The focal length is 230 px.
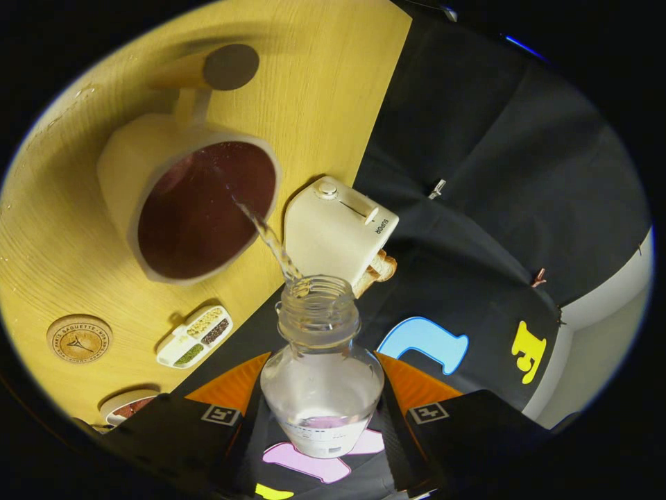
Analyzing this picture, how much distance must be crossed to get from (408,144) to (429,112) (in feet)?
0.643

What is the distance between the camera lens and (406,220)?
92.1 cm

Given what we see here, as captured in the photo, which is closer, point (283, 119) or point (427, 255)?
point (283, 119)

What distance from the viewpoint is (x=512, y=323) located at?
26.28 inches

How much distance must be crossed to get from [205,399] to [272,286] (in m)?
0.504

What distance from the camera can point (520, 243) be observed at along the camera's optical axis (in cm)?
77.4

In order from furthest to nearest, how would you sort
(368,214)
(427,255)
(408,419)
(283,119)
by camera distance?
(427,255) → (368,214) → (283,119) → (408,419)

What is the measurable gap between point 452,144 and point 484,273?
1.994 feet

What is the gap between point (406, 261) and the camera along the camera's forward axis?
748 millimetres

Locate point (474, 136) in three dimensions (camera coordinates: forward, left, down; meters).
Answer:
(0.634, -0.542, -0.501)

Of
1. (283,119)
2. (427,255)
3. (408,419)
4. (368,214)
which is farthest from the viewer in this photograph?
(427,255)

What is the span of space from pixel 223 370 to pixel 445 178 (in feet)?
3.568

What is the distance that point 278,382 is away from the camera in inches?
3.39

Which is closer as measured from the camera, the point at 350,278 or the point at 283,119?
the point at 283,119

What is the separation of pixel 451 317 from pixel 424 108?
879 mm

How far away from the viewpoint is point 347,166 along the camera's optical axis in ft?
1.707

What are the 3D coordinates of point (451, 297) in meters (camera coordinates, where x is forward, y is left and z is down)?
(0.692, -0.408, 0.182)

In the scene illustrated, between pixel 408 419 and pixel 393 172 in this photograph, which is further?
pixel 393 172

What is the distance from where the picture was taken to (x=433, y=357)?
0.557 meters

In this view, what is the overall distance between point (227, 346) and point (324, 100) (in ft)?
2.060

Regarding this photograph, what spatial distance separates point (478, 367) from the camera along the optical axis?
0.548 metres

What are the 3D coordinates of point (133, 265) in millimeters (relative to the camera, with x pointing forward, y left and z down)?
(155, 191, 14)

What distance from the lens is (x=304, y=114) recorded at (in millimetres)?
240
